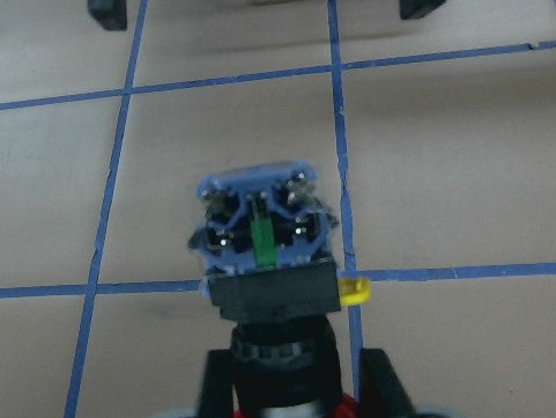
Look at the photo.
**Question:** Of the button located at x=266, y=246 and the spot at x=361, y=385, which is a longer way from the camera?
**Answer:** The spot at x=361, y=385

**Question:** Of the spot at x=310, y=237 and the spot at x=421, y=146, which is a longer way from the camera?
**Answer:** The spot at x=421, y=146

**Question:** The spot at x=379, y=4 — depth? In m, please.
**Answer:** 0.611 meters

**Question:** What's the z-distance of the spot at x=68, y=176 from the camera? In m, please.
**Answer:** 0.562 meters

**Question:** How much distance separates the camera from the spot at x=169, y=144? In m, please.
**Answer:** 0.562 meters

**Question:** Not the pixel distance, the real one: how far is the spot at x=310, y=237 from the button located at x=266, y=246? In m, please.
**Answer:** 0.012 meters

